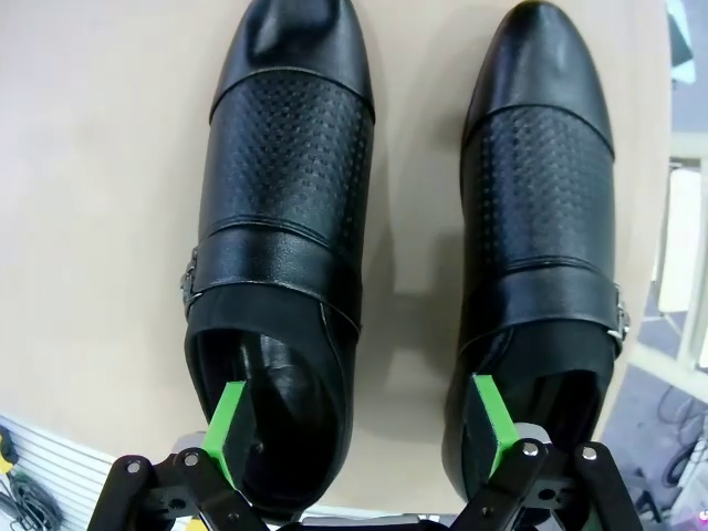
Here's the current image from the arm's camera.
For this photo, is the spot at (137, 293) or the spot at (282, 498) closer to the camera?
The spot at (282, 498) is nearer.
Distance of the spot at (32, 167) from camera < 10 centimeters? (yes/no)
No.
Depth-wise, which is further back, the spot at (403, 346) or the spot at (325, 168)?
The spot at (403, 346) is the more distant one.
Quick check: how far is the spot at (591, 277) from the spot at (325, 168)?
Approximately 11.5 centimeters.
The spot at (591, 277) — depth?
About 14.0 centimeters from the camera.
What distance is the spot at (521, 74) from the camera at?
The camera is 15.7 centimeters from the spot at (521, 74).
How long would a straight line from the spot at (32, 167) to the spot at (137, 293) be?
Close to 13.4 centimeters.
